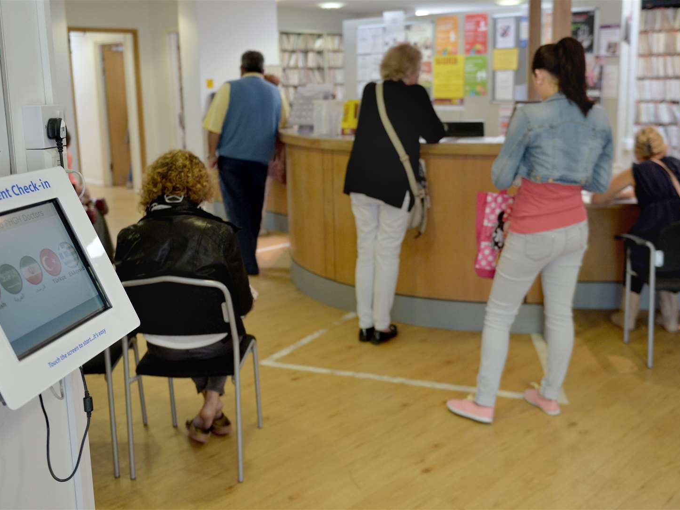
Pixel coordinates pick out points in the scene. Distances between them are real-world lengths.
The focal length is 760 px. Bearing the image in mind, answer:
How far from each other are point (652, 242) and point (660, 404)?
1.01 meters

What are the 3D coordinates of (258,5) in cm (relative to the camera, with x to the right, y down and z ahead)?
(-90, -276, 842)

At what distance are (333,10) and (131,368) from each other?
9.76m

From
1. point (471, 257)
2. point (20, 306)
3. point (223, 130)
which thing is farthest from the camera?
point (223, 130)

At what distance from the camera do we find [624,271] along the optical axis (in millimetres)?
4591

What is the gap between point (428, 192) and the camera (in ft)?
13.9

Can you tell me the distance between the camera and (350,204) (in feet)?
15.0

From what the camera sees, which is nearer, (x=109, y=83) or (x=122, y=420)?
(x=122, y=420)

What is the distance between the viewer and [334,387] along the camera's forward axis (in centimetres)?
362

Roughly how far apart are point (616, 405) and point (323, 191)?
7.12ft

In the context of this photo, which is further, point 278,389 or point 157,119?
point 157,119

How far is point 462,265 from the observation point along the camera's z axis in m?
4.30

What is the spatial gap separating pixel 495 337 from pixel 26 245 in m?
2.07

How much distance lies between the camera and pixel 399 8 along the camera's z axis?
12400 millimetres

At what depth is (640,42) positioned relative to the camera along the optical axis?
8.58 metres

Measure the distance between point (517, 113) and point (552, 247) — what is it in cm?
53

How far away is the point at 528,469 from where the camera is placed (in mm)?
2865

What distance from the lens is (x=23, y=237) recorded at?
1575 mm

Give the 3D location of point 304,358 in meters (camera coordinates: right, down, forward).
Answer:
(-0.19, 0.54, 3.99)

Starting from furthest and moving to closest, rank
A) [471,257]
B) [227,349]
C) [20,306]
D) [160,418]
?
1. [471,257]
2. [160,418]
3. [227,349]
4. [20,306]

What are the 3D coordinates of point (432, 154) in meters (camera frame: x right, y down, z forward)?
(0.51, -0.55, 4.18)

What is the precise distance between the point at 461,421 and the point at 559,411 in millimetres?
436

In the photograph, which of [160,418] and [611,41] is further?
[611,41]
